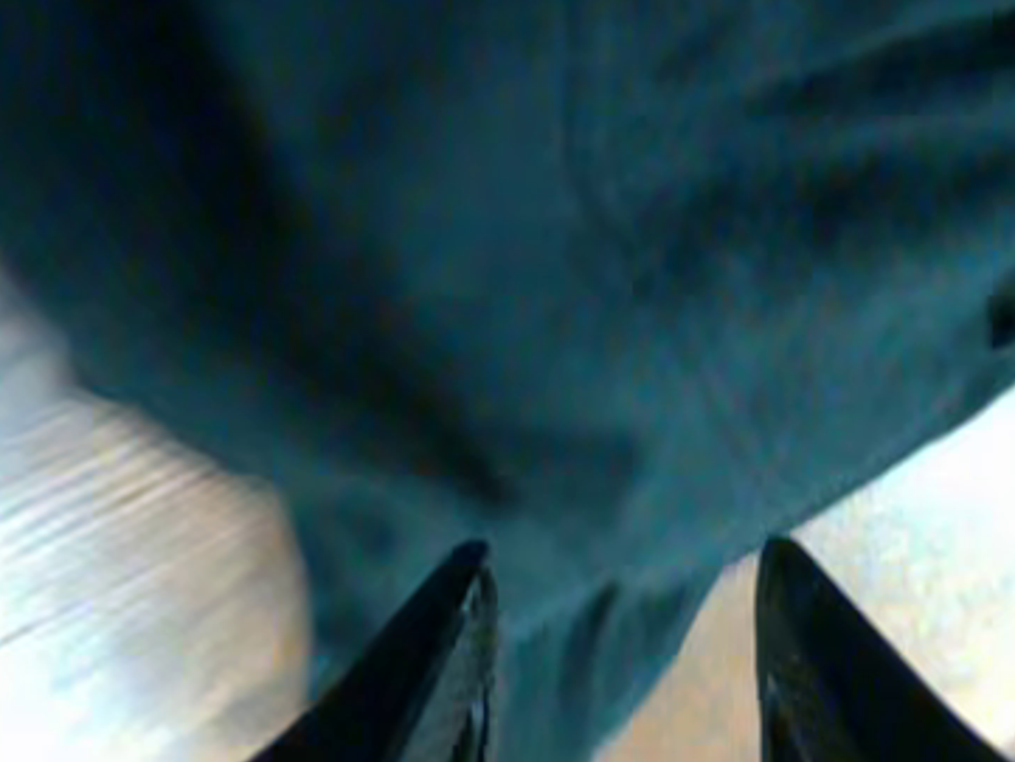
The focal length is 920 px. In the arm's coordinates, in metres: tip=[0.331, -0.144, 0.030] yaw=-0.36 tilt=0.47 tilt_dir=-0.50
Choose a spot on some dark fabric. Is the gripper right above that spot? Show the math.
Dark fabric: at (566, 122)
Where the gripper would land: (494, 369)
Error right in the picture ≈ 0.013 m
Error up in the picture ≈ 0.035 m
Picture right, in the arm's axes = (cos(yaw), sin(yaw)) = (cos(-0.36), sin(-0.36)) = (0.936, -0.352)
Picture up, in the arm's axes = (-sin(yaw), cos(yaw)) = (0.352, 0.936)
Move = error right × picture right + error up × picture up = 0.013 × (0.936, -0.352) + 0.035 × (0.352, 0.936) = (0.024, 0.028) m
New position = tip + move = (0.331, -0.144) + (0.024, 0.028) = (0.355, -0.116) m
Length of the move = √(0.024² + 0.028²) = 0.037 m
Lined up (within 0.02 m)? 0.037 ≥ 0.02, so no
